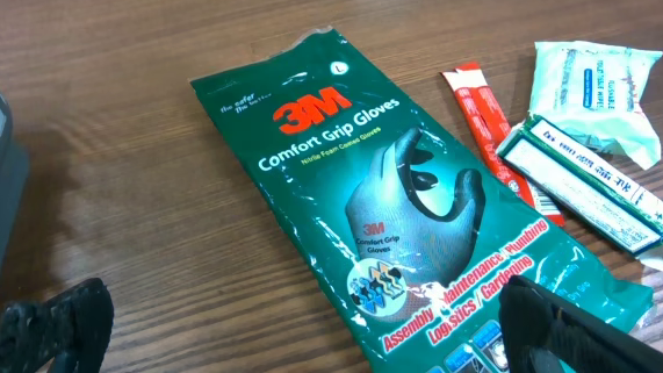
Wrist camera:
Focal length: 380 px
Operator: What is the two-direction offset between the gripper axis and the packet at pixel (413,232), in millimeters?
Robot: 61 mm right, 58 mm down.
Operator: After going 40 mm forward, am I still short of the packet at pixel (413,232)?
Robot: Yep.
